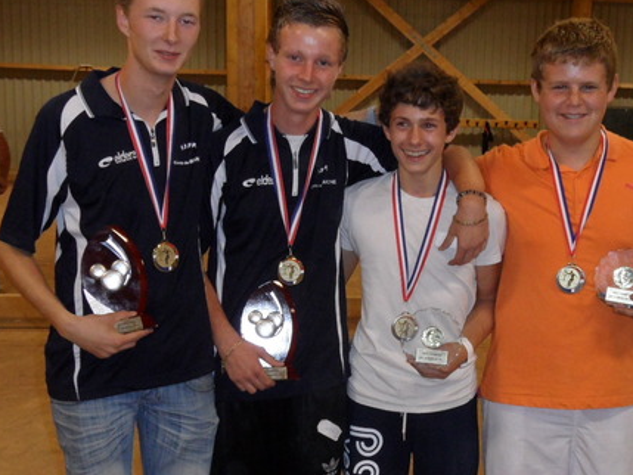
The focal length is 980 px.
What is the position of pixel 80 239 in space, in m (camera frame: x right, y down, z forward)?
(-0.52, 0.01, 2.23)

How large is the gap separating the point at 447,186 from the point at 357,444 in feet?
2.28

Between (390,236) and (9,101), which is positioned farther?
(9,101)

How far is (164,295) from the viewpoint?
225cm

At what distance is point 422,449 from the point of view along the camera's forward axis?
243cm

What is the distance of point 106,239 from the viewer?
85.3 inches

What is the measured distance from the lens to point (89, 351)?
217 centimetres

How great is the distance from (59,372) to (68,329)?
0.15 m

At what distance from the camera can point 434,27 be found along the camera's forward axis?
62.0 ft

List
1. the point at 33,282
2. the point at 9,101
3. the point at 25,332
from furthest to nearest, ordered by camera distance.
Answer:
1. the point at 9,101
2. the point at 25,332
3. the point at 33,282

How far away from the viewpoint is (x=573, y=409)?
95.1 inches

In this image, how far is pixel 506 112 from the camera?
752 inches

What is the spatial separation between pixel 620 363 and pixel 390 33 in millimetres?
16901

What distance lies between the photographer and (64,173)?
2.21 meters

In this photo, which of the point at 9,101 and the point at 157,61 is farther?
the point at 9,101

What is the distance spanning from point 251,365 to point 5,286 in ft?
21.6

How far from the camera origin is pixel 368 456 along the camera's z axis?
2438 mm

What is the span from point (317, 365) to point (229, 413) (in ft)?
0.81

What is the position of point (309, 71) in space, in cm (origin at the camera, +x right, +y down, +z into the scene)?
(-1, -38, 232)

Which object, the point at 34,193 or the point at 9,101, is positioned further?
the point at 9,101

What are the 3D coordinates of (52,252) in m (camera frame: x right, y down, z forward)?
(-2.72, 0.17, 10.38)

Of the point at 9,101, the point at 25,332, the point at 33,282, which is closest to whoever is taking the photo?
the point at 33,282

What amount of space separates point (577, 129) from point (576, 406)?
27.3 inches
